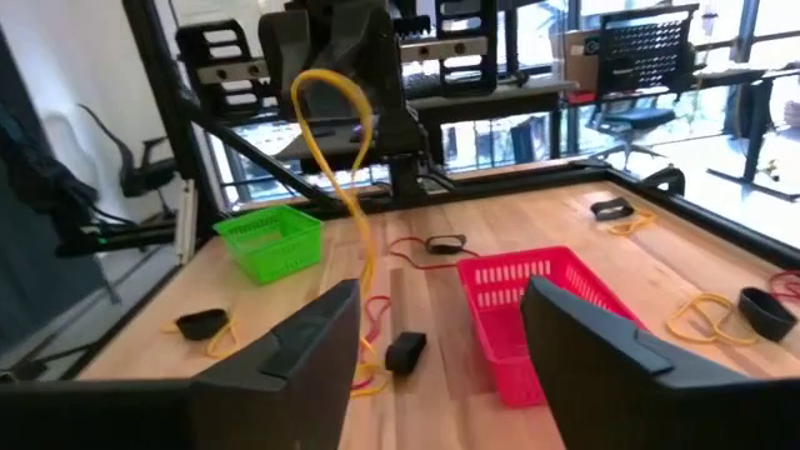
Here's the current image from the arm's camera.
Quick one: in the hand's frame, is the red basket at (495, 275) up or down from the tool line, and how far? 13.2 cm down
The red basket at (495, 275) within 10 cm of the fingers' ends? no
